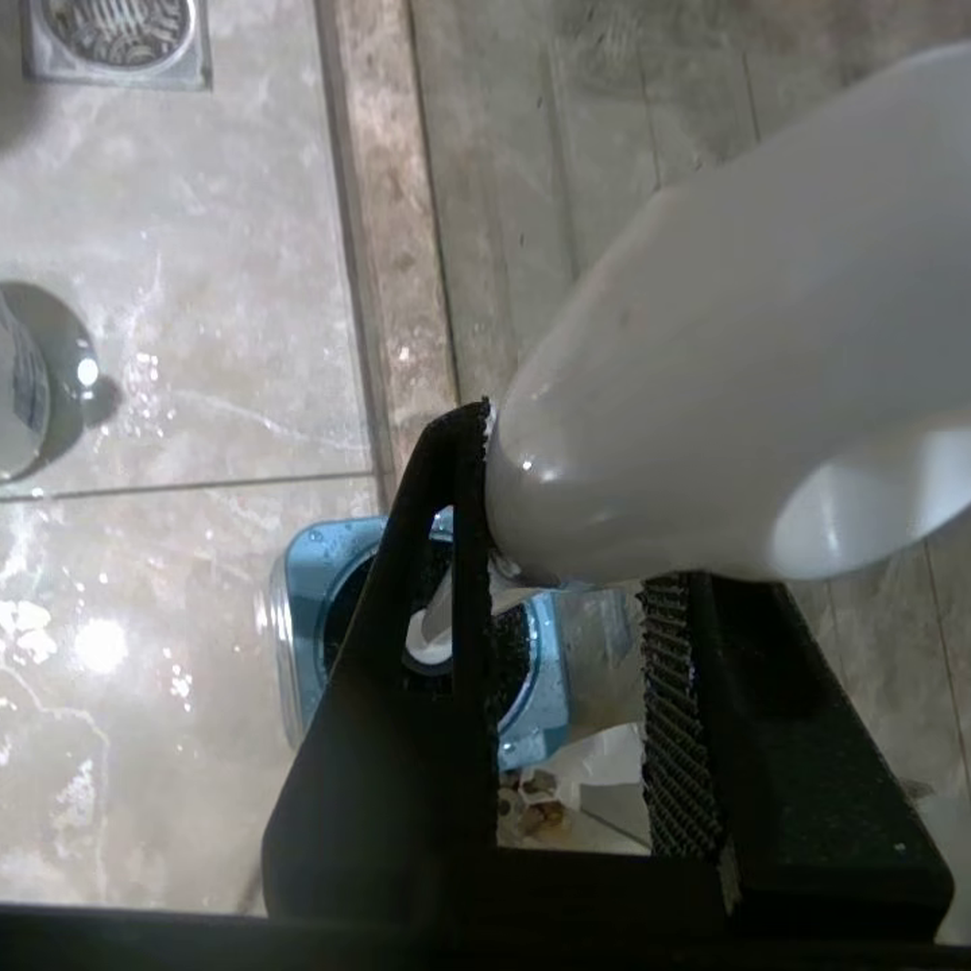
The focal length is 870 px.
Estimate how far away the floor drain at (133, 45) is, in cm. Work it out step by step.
Actual size ≈ 10.1 cm
Edges: (23, 45), (208, 45)
Size in pixels = 208 − 23 = 185 px
Depth = focal length × actual size ÷ size in pixels = 870 × 10.1 ÷ 185 = 47.5 cm
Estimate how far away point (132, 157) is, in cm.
48.9
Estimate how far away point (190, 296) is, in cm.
48.8
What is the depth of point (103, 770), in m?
0.441
